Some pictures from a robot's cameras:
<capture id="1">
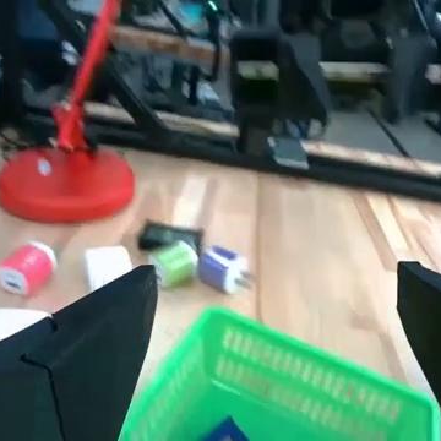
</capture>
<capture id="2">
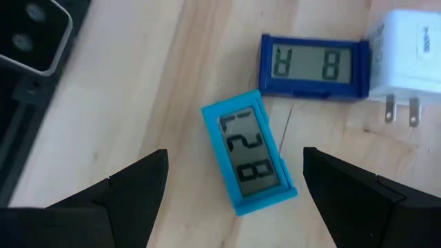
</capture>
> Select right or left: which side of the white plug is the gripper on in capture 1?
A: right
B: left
A
